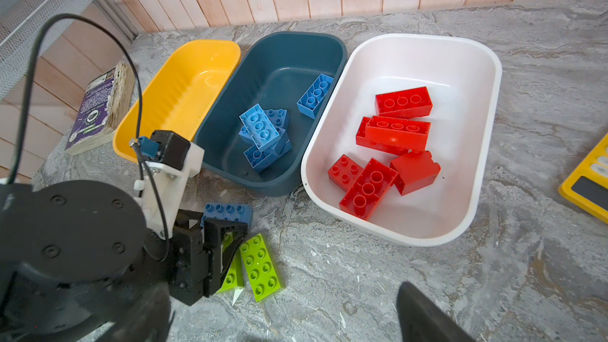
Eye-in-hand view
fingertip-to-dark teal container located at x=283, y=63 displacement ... right: 7 mm; up: 36 mm; forward: 395 mm
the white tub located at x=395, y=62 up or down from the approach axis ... up
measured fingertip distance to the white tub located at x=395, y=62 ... 346 mm
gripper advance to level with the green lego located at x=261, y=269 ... 131 mm
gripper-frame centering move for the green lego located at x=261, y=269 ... left: 21 mm; down: 143 mm
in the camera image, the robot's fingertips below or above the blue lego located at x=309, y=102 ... below
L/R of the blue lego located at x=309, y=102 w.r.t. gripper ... right
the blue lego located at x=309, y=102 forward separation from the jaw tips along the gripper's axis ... 306 mm
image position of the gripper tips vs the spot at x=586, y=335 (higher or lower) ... higher
